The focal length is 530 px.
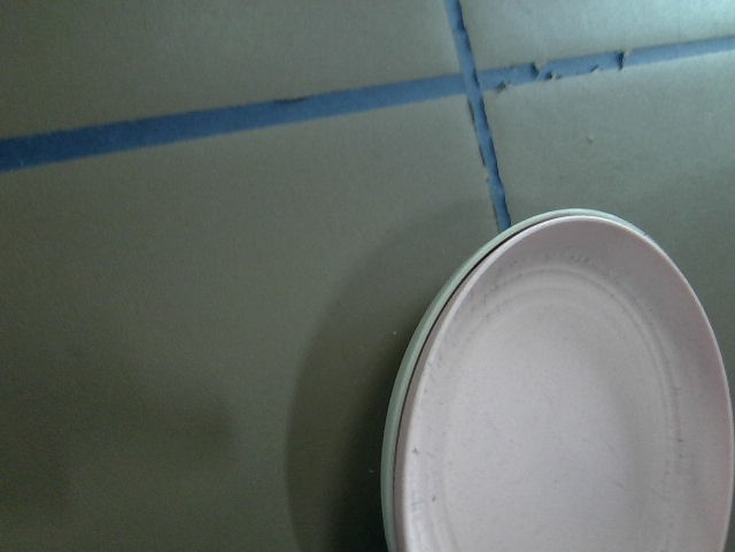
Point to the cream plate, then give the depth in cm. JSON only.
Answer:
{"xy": [391, 461], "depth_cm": 20.1}

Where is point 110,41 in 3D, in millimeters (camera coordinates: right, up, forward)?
(-89, 82, 185)

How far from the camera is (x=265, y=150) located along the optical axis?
0.692 feet

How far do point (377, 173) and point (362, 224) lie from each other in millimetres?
25

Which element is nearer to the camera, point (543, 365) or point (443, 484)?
point (443, 484)

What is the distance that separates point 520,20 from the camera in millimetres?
282

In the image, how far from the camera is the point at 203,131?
0.654 feet

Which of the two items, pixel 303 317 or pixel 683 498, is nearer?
pixel 303 317

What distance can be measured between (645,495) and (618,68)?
0.246m

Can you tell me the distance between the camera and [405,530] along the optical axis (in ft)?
0.634

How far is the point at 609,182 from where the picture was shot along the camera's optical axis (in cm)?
31.3

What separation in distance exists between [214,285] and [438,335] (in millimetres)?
85

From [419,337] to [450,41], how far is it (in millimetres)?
147

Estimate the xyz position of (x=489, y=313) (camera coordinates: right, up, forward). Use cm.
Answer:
(5.5, -1.5, 23.9)

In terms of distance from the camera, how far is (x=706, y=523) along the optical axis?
0.294m

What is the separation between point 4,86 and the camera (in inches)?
6.65

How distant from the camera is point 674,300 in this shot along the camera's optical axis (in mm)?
286

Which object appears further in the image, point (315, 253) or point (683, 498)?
point (683, 498)
